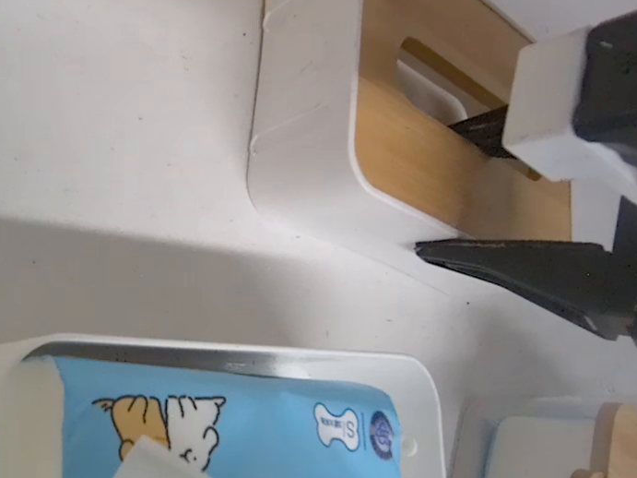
1. So how far away from us is the point at (602, 73) in this picture?
about 23.4 centimeters
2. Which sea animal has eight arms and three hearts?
An octopus
3. How far from the camera would you say the box located at (302, 110) is?
about 27.4 centimeters
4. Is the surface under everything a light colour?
Yes, it's whitish.
5. Need depth of the point at (226, 393) from the camera.
about 17.3 centimeters
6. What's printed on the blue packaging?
It has two cartoon animals, one tan and one white, plus a white bone-shaped label with an S on it.
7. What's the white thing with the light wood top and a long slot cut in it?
It looks like a tissue box with a wooden lid.
